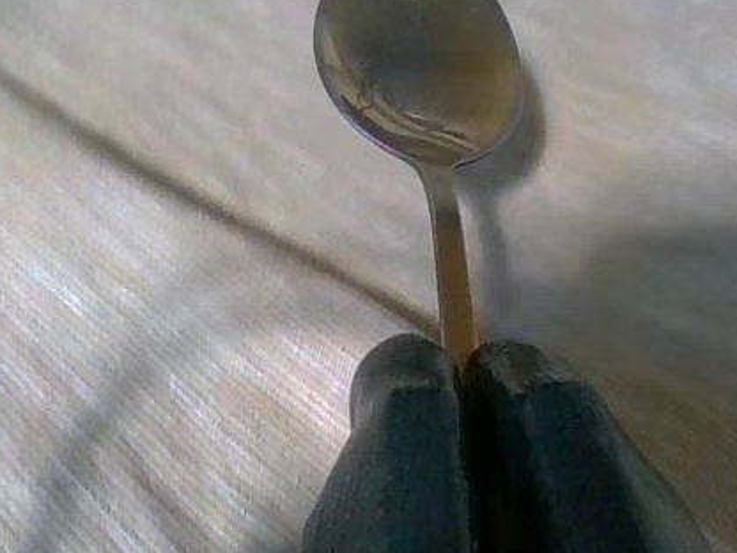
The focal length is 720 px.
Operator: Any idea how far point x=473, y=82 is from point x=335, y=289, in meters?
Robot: They're about 0.048 metres apart.
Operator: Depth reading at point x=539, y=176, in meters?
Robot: About 0.170 metres from the camera.
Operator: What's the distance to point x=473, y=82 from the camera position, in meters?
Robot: Roughly 0.134 metres from the viewpoint.
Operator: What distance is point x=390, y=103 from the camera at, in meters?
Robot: Around 0.132 metres.
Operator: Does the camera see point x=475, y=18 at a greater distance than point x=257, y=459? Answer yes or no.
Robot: Yes.
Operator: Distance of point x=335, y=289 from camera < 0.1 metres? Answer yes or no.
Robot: No.
